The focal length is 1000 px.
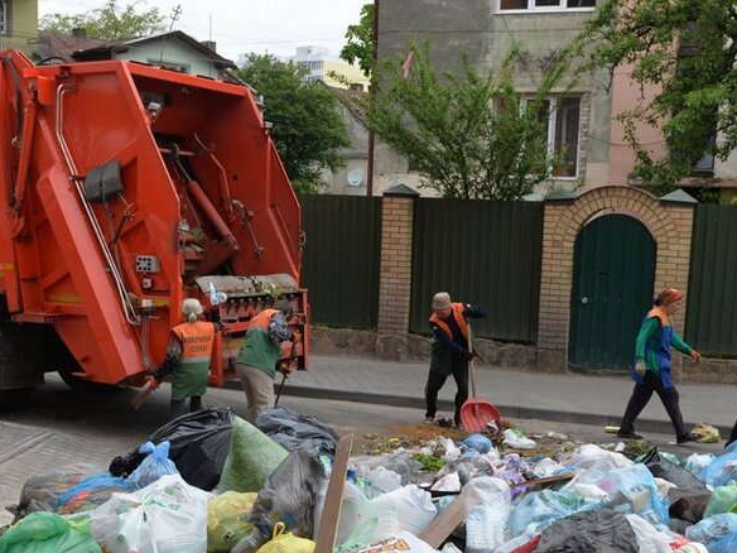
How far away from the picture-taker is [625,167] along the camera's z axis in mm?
16216

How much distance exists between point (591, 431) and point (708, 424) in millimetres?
1079

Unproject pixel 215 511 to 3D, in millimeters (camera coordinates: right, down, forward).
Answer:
(-693, 1064, 4532)

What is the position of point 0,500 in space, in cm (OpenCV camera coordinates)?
(-221, 135, 603)

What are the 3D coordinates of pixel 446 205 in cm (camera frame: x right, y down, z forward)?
(97, -89, 1257)

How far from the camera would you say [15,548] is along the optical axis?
3936 mm

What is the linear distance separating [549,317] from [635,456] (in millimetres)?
5351

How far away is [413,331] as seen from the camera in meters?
12.8

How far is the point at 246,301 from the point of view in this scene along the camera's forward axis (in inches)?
322

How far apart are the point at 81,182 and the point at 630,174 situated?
32.5 feet

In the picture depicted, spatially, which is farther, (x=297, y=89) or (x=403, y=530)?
(x=297, y=89)

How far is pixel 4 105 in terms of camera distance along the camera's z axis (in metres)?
7.76

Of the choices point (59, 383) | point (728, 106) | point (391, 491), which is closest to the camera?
point (391, 491)

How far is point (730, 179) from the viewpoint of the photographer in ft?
49.5

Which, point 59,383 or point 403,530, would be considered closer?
point 403,530

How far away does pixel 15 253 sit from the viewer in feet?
25.7

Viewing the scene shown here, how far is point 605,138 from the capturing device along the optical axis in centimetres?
1633

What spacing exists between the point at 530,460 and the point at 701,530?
8.43 ft

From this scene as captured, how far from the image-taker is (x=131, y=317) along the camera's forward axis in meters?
7.45

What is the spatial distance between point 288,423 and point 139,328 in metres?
1.88

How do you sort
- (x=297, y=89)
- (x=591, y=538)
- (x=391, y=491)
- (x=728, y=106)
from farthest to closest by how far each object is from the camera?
(x=297, y=89)
(x=728, y=106)
(x=391, y=491)
(x=591, y=538)

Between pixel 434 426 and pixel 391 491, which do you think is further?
pixel 434 426

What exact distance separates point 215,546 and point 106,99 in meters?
4.19
